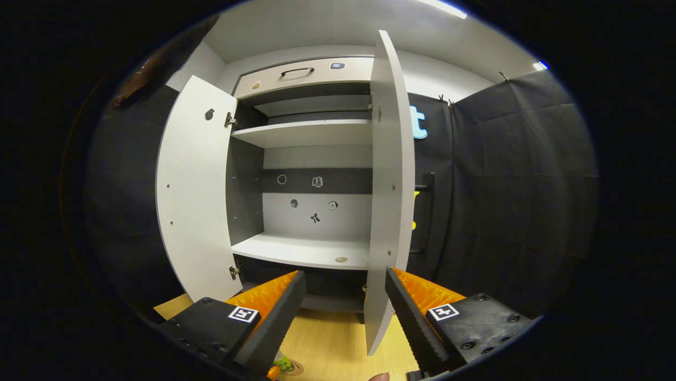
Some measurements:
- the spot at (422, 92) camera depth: 110 centimetres.
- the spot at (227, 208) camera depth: 51 centimetres.
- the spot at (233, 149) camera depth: 52 centimetres.
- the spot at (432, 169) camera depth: 103 centimetres.
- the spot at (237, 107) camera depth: 49 centimetres.
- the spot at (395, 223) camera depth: 20 centimetres.
